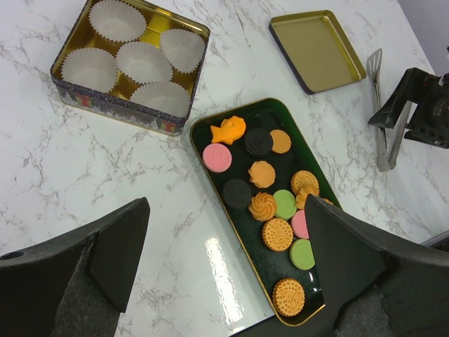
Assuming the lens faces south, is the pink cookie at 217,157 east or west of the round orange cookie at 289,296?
east

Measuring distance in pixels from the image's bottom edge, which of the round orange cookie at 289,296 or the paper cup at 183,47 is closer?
the round orange cookie

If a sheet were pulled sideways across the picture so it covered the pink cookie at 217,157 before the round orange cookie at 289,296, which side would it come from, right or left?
left

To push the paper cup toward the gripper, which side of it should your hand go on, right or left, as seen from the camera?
left

